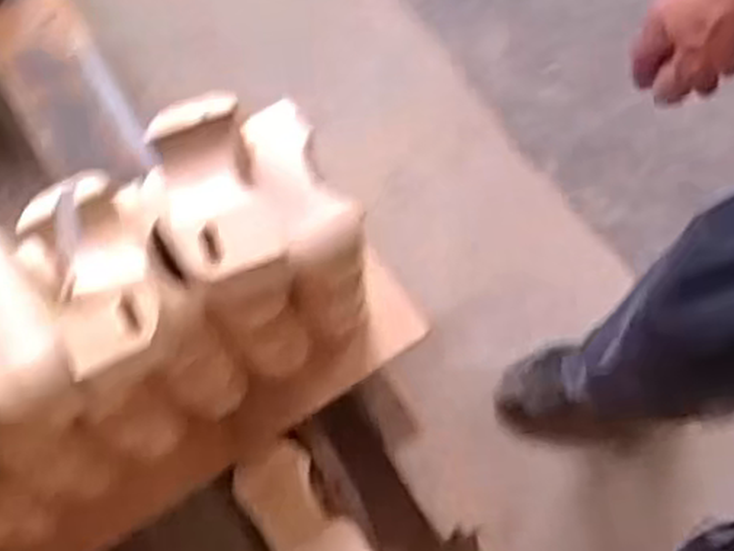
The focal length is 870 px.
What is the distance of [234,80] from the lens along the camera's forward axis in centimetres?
136.2

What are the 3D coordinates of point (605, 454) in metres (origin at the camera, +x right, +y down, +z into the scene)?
(0.318, 0.240, 1.183)

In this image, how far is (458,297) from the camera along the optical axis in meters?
1.277

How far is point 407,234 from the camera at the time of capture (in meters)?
1.313

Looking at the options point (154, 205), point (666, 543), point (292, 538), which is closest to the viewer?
point (154, 205)

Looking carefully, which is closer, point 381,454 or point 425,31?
point 381,454

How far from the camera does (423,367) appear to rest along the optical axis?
1.228 meters

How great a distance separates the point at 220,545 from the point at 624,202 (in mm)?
760

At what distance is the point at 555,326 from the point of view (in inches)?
49.33

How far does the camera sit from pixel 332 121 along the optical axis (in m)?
1.368

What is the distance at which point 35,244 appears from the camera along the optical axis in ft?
2.783

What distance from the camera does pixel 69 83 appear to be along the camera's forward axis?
127.9cm

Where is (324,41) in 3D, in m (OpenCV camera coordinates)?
(-0.069, -0.376, 1.417)

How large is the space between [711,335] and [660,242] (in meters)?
0.723

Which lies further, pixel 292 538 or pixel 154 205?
pixel 292 538

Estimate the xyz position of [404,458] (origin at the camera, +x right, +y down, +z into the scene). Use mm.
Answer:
(50, 243, 1155)

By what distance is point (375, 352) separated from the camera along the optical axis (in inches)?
43.18

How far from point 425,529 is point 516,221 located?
18.83 inches

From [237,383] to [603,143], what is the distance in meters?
0.685

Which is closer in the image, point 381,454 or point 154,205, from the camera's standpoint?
point 154,205

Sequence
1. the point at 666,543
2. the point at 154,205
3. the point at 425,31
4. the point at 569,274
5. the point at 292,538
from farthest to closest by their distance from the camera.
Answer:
the point at 425,31, the point at 569,274, the point at 666,543, the point at 292,538, the point at 154,205

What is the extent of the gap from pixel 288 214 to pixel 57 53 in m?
0.636

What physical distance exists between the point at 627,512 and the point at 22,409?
0.789 metres
